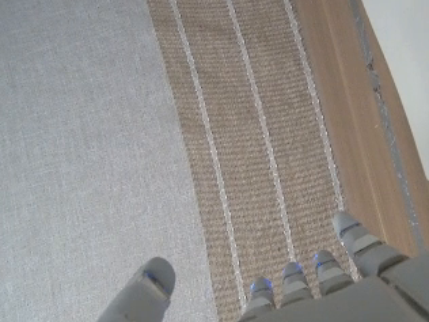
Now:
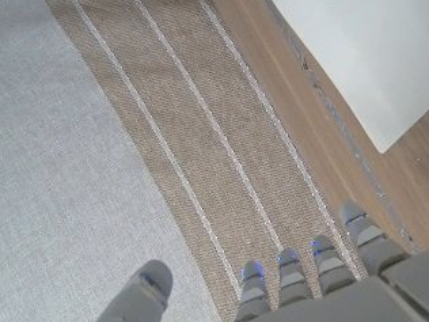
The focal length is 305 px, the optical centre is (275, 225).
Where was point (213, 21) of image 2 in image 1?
out of view
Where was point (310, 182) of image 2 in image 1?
[337, 188]
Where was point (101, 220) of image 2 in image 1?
[122, 162]
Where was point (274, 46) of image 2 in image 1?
[342, 38]
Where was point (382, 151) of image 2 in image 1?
out of view
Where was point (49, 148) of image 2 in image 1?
[90, 76]
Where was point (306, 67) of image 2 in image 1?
[371, 67]
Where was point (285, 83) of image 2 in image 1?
[342, 79]
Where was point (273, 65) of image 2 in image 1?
[334, 58]
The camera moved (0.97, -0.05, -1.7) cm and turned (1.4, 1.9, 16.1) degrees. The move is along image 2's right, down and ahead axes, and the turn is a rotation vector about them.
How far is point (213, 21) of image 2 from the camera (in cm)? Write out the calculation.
Match in image 1: out of view, so can't triangulate
Estimated depth ≈ 63.0 cm
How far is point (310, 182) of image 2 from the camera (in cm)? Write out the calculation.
Match in image 1: (337, 188)
Lens distortion: small
Corrected for the turn = (337, 188) rotated by (-1.4, -1.9, -16.1) degrees = (315, 181)
Shift in x = 315 − 310 = 5 px, too small to triangulate
Estimated depth ≈ 59.6 cm
